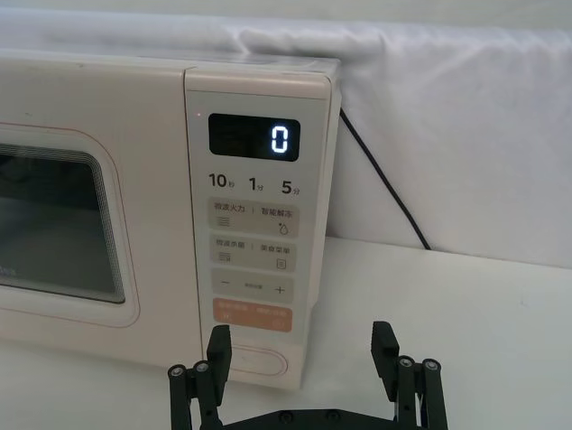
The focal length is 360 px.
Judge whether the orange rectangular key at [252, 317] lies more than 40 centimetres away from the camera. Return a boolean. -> False
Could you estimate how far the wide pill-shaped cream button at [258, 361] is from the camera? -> 28.9 centimetres
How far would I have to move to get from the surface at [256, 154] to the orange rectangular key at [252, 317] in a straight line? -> 12.6 centimetres
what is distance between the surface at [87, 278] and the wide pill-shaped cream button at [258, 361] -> 15.3 centimetres
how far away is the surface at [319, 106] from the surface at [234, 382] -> 24.9 centimetres
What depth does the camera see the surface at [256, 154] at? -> 21.1 centimetres
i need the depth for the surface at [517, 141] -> 43.7 centimetres
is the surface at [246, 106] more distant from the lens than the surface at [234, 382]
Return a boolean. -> False
